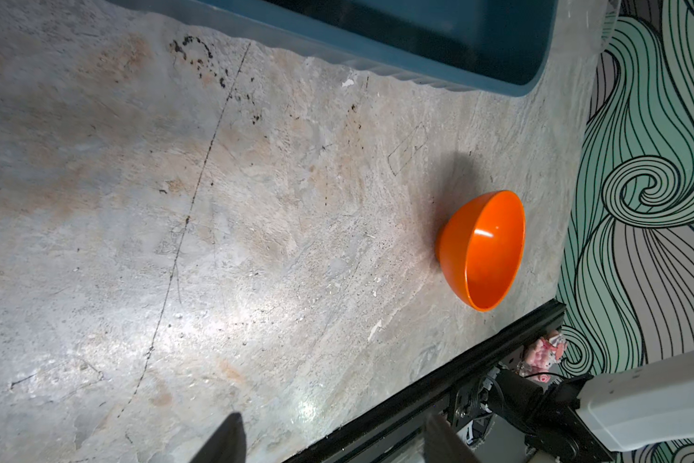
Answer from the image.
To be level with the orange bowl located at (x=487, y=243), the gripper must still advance 25.2 centimetres.
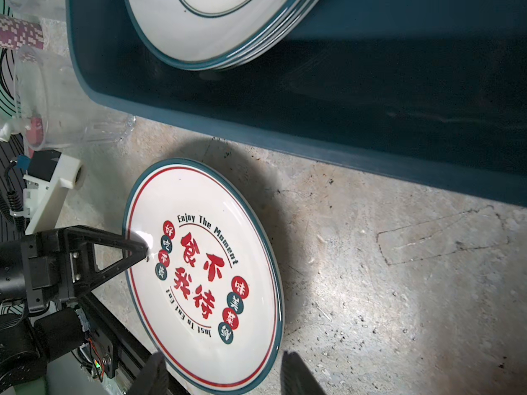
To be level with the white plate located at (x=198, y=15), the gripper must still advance 16.0 centimetres.
